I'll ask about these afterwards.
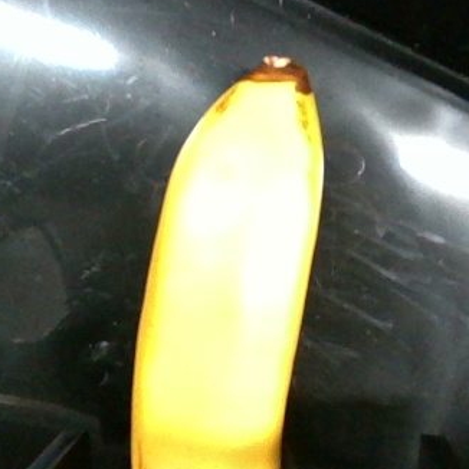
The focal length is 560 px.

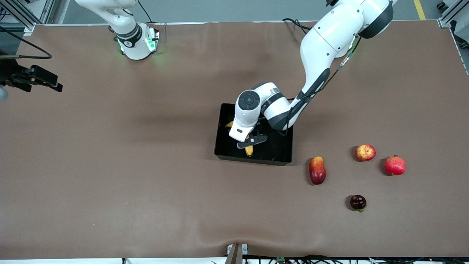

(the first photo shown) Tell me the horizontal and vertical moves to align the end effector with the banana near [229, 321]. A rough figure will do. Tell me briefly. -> To point right at the banana near [229, 321], I need to shift 0in left and 2in up.
